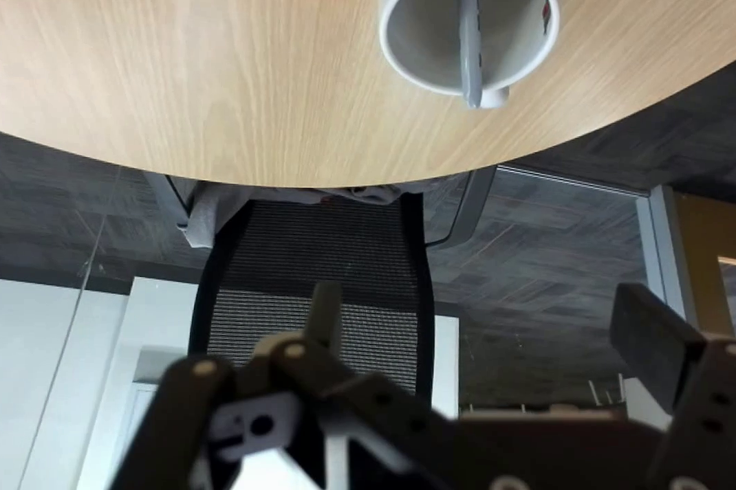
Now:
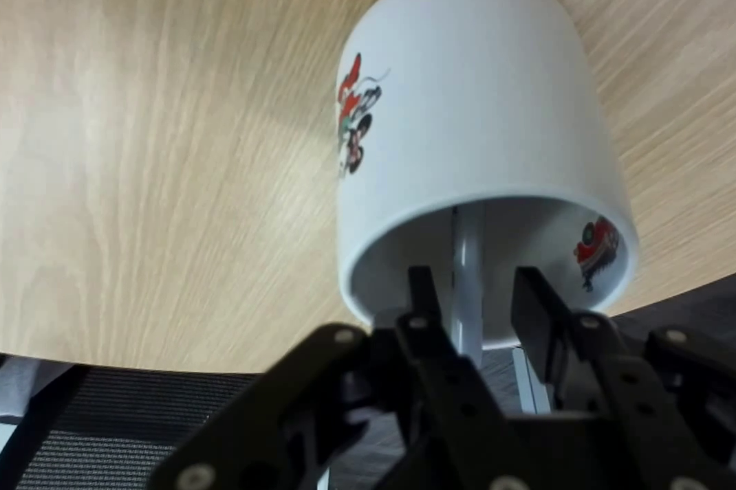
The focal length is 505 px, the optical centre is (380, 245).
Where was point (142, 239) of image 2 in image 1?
[272, 71]
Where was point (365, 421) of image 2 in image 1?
on the gripper
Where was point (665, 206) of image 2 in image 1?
out of view
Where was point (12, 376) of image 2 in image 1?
[201, 217]
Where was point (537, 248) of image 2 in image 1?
[528, 19]
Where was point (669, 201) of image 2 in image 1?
out of view
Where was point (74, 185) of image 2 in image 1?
[225, 33]
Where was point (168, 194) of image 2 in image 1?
[284, 30]
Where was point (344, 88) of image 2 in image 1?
out of view
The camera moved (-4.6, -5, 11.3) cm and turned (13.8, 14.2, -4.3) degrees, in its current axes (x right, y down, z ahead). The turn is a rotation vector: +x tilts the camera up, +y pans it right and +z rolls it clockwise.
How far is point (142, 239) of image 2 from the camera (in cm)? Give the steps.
Same point in image 1: (272, 71)
Lens distortion: small
Corrected for the turn = (272, 71) rotated by (-13.8, -14.2, 4.3) degrees = (150, 178)
Parallax in y = 178 - 239 = -61 px
Pixels from centre = 178 - 245 = -67 px
Depth = (focal length * move down - pixels from centre * move ahead) / parallax = (505 * (-5) - (-67) * 11.3) / (-61) = (-2525 - (-757.1)) / (-61) = -1767.9 / (-61) = 29.0 cm
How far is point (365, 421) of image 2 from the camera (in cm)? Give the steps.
Same point in image 1: it moves with the camera, so can't triangulate
Depth by eye: about 12.3 cm
